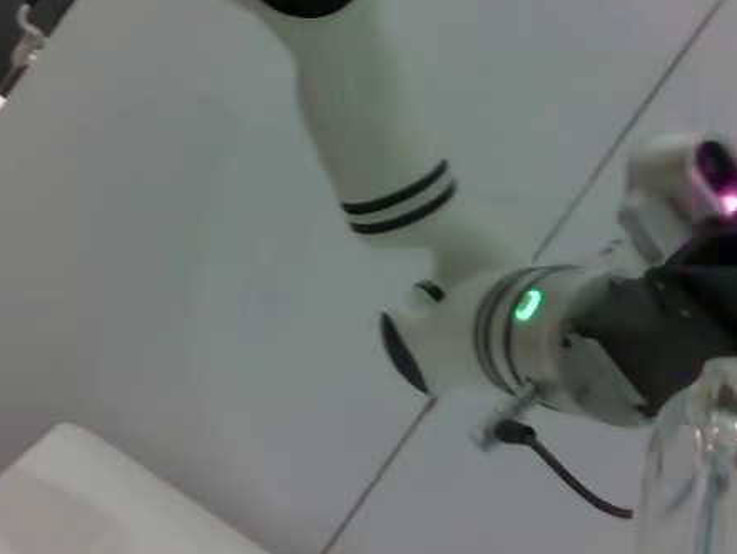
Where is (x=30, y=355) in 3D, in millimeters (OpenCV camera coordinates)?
(-245, 57, 745)

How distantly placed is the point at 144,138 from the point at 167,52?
6.3 centimetres

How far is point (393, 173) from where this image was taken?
0.493 m

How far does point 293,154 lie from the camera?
73.1cm

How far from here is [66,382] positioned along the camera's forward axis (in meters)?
0.748

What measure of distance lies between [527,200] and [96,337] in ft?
1.083

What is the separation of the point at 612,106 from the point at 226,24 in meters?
0.284

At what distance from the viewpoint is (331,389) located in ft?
2.484

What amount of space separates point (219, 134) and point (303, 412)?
0.702 ft

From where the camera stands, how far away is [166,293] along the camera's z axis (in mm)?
742

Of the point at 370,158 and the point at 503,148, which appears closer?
the point at 370,158

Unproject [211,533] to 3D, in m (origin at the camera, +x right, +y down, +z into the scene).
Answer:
(-0.109, 0.178, 0.717)

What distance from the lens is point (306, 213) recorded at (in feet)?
2.419

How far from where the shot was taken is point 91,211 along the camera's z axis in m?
0.733

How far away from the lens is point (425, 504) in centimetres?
77.2
